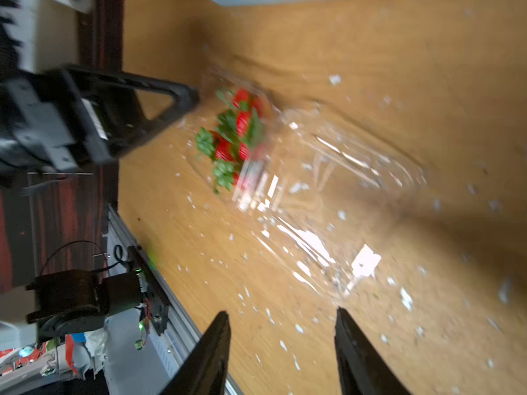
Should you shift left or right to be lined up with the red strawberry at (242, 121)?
left

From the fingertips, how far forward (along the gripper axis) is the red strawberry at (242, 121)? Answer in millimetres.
137 millimetres

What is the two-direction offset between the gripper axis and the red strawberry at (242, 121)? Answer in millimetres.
28 millimetres left, 57 millimetres up

